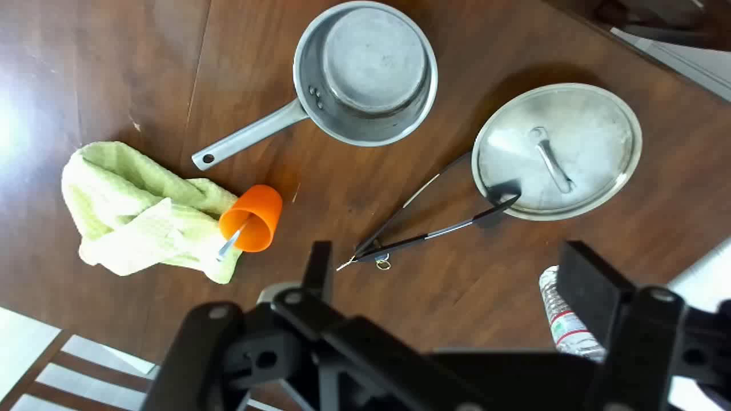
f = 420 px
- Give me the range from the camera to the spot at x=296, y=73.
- 17.9 inches
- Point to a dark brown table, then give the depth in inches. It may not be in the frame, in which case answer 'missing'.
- x=457, y=303, 28.6 inches
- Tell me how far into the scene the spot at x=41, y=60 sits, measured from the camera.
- 22.7 inches
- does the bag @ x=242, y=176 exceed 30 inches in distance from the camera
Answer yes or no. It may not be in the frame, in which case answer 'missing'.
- missing
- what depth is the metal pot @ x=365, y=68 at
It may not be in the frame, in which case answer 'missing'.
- 20.2 inches
